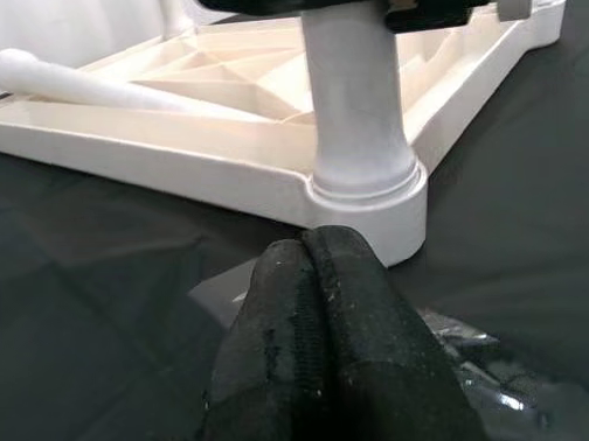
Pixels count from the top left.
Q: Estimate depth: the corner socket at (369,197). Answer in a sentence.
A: The depth at the corner socket at (369,197) is 20.2 cm.
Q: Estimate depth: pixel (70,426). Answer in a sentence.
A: The depth at pixel (70,426) is 16.8 cm.
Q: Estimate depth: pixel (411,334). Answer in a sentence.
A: The depth at pixel (411,334) is 6.4 cm.
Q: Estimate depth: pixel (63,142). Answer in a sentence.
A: The depth at pixel (63,142) is 37.1 cm.
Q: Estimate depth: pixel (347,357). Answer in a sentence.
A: The depth at pixel (347,357) is 6.2 cm.
